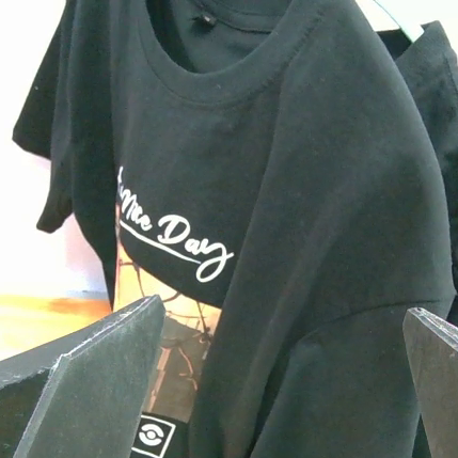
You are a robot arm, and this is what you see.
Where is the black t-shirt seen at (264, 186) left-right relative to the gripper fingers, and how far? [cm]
Approximately 1.2 centimeters left.

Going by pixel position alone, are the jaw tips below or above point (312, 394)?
In the picture, the jaw tips are above point (312, 394).

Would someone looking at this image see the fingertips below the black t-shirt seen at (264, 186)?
Yes.

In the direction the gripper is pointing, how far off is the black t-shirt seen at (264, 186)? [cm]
Looks like 9.2 centimeters.

